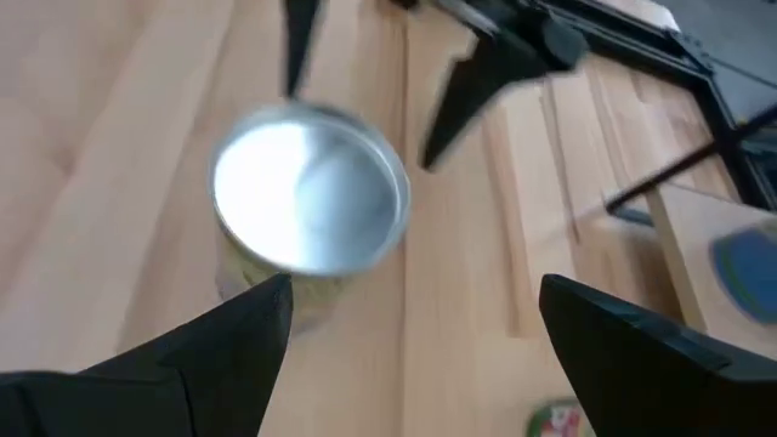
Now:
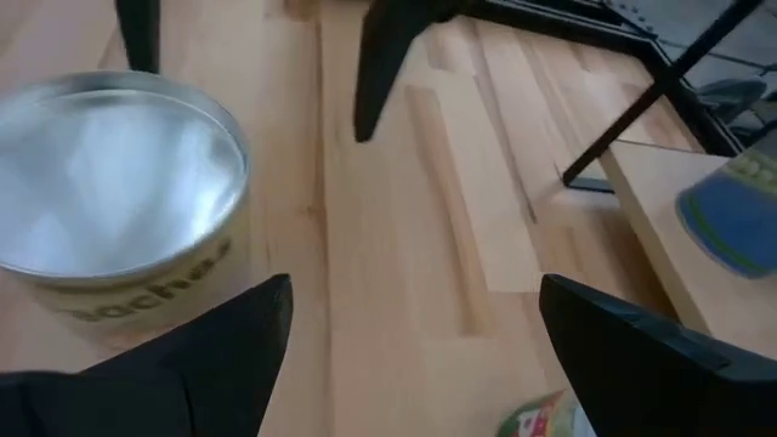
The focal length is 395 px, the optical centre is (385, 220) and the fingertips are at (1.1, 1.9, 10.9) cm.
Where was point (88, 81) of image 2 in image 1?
[297, 110]
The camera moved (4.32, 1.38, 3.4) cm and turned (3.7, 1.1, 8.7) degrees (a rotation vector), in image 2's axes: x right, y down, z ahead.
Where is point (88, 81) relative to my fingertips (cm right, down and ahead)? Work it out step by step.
Same point in image 1: (297, 110)
Lens distortion: small
Without the rotation = (297, 110) rotated by (-3.7, -1.1, -8.7) degrees = (277, 151)
Disparity in x = 277 - 88 = 189 px
Pixels from centre = 277 - 385 = -108 px
Depth = (focal length × move right - pixels from centre × move ahead) / disparity = (395 × 4.32 - (-108) × 3.4) / 189 = (1706.4 - (-367.2)) / 189 = 2073.6 / 189 = 11.0 cm
Right of the camera = (x - centre x) × depth / focal length = (88 - 385) × 11.0 / 395 = -8.3 cm
Down from the camera = (y - centre y) × depth / focal length = (81 - 220) × 11.0 / 395 = -3.9 cm
Offset = (right, down, depth) - fingertips = (-8.3, -3.9, 11.0) - (1.1, 1.9, 10.9) = (-9.4, -5.8, 0.1) cm
Between the fingers? no
